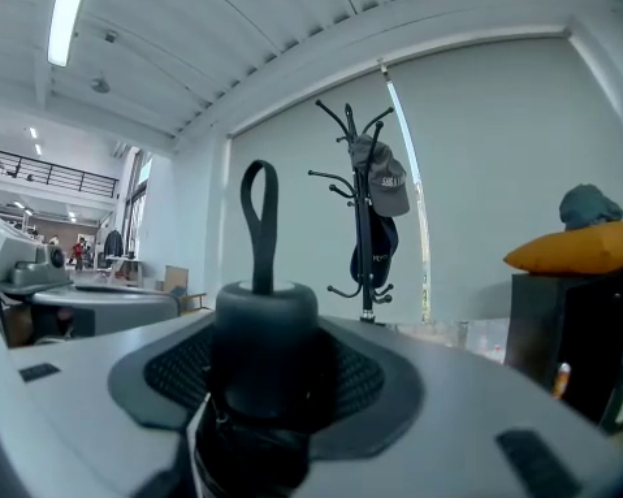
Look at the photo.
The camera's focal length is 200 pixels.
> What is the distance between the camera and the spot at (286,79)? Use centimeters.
136.6 cm
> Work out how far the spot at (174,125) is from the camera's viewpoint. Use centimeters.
191.9 cm
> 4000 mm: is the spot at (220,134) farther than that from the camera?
no
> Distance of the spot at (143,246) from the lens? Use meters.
2.555 m
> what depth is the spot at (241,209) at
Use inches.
70.3 in
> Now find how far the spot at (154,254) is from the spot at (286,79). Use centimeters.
284.7 cm
